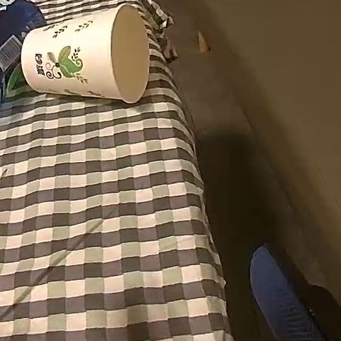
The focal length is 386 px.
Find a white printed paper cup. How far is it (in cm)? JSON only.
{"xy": [84, 63], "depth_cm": 25.4}
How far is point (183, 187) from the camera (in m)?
0.226
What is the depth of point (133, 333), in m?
0.167
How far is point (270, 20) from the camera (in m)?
0.710
